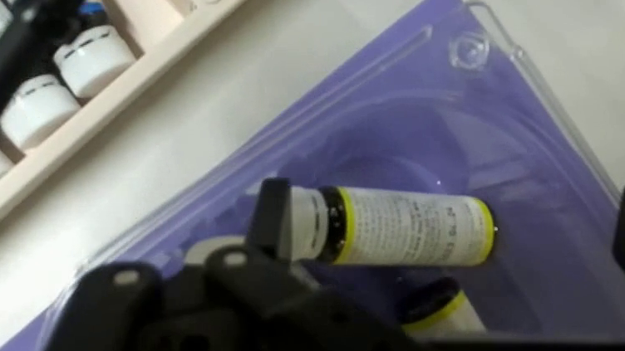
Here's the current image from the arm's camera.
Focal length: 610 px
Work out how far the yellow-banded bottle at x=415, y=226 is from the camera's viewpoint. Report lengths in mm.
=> 189
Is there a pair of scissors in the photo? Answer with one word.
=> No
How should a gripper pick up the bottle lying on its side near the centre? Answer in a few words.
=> Gently grip across its round body
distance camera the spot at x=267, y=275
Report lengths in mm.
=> 113
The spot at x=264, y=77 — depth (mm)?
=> 219
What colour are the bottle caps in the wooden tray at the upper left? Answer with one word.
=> White
